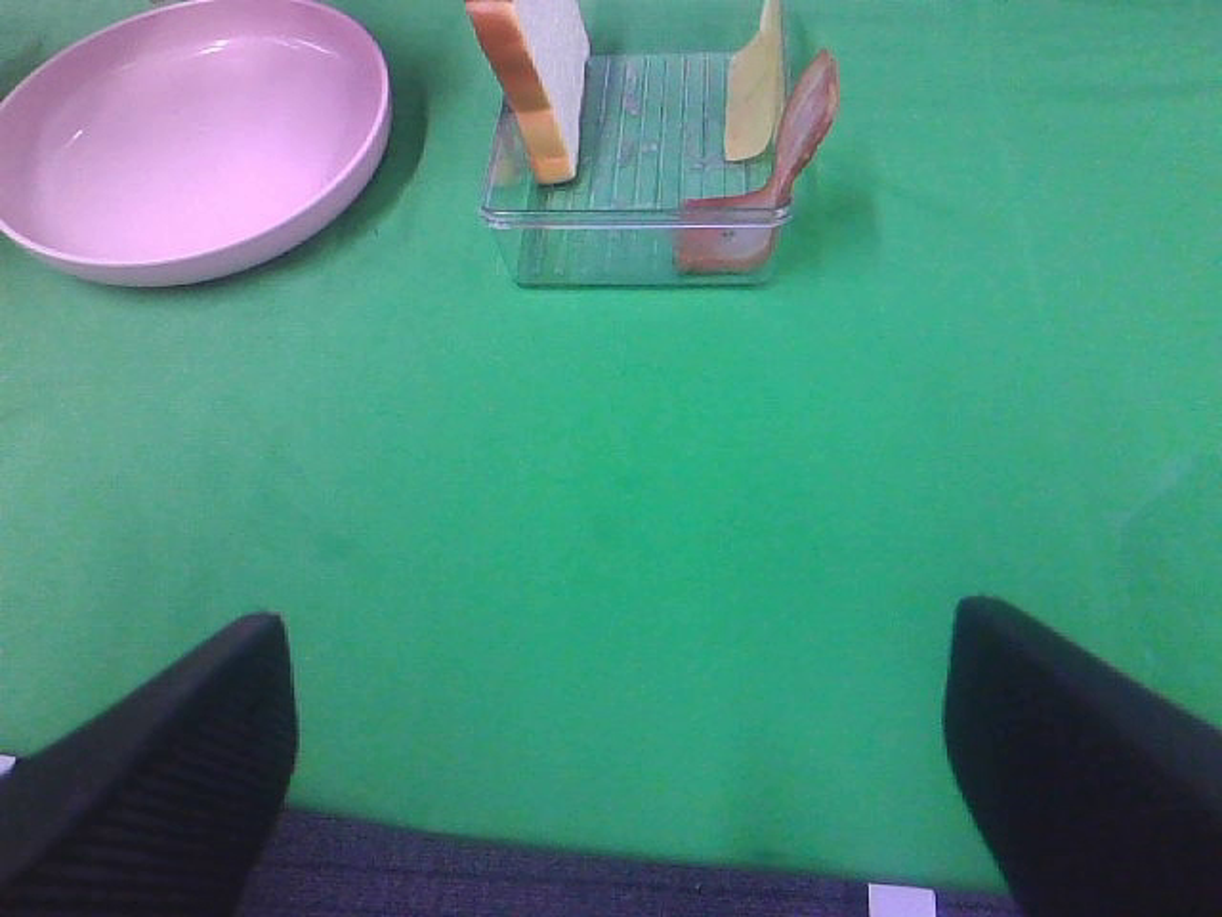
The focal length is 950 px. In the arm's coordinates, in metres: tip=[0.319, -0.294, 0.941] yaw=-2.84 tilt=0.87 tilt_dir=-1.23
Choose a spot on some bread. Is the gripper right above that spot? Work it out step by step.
Bread: at (531, 39)
Spot straight below the gripper: (622, 842)
Error right in the picture ≈ -0.035 m
Error up in the picture ≈ 0.317 m
Picture right, in the arm's axes = (cos(yaw), sin(yaw)) = (cos(-2.84), sin(-2.84)) = (-0.955, -0.297)
Picture up, in the arm's axes = (-sin(yaw), cos(yaw)) = (0.297, -0.955)
Move = error right × picture right + error up × picture up = -0.035 × (-0.955, -0.297) + 0.317 × (0.297, -0.955) = (0.128, -0.292) m
Goal = tip + move = (0.319, -0.294) + (0.128, -0.292) = (0.447, -0.586) m
Length of the move = √(0.128² + (-0.292)²) = 0.319 m
Lined up (within 0.02 m)? 0.319 ≥ 0.02, so no
